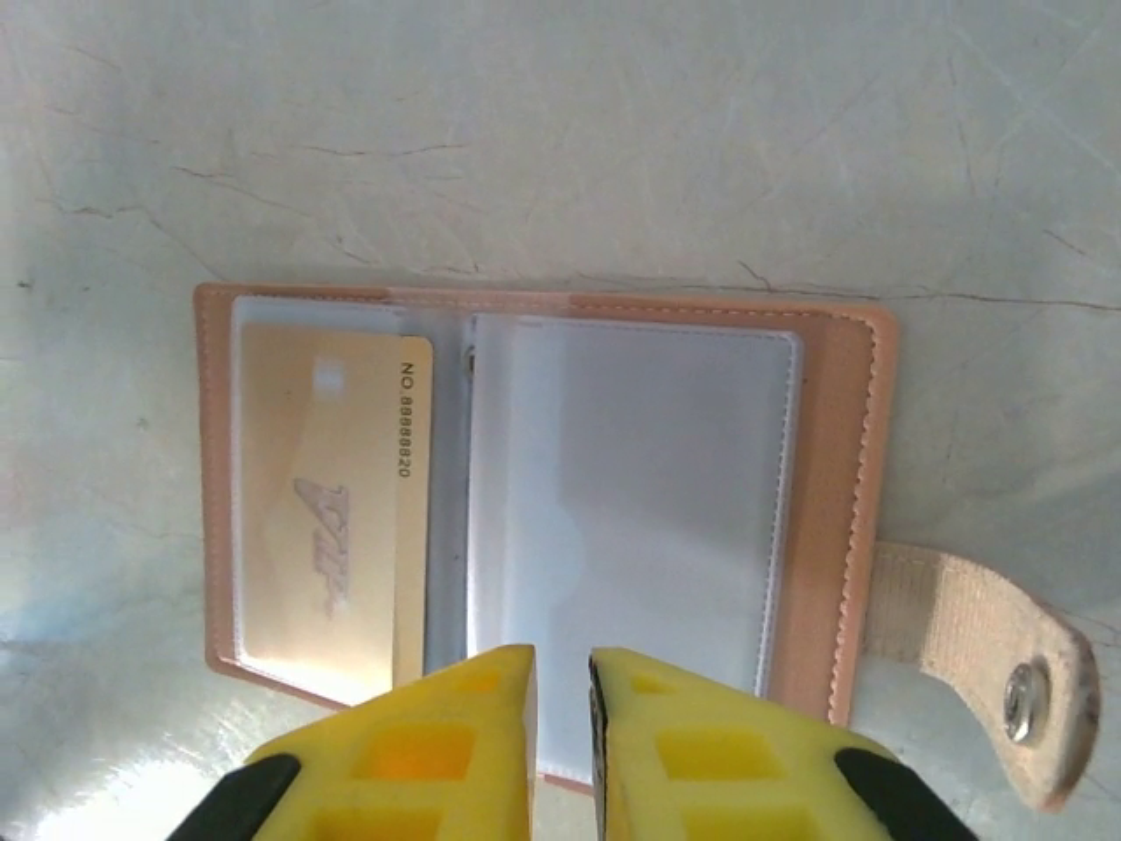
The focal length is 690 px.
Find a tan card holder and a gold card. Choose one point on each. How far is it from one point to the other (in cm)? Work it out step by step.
Tan card holder: pixel (850, 594), depth ≈ 12.3 cm
Gold card: pixel (333, 403), depth ≈ 15.8 cm
Gap across the image ≈ 11.0 cm
Depth gap = 15.8 - 12.3 = 3.5 cm
Straight-line distance = √(gap across the image² + depth gap²) = √(11.0² + 3.5²) = 11.5 cm
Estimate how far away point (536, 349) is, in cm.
14.4
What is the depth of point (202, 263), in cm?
17.9
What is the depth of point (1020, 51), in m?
0.106
